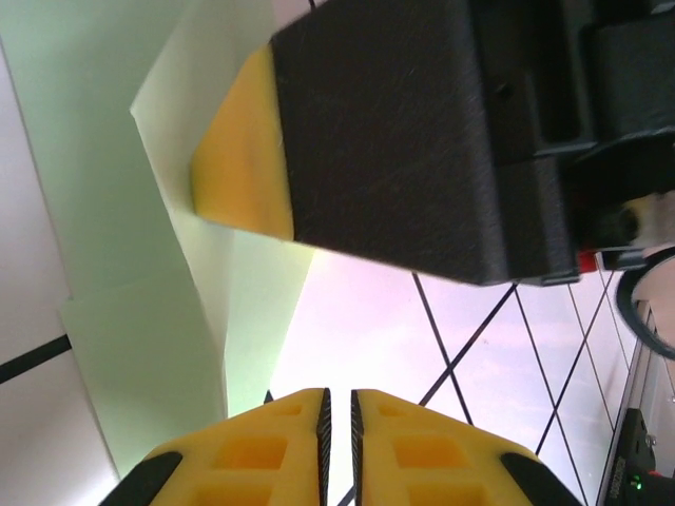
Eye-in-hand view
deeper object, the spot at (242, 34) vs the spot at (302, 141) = The spot at (242, 34).
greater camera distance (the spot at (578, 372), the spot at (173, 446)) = The spot at (578, 372).
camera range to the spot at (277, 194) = 7.4 centimeters.
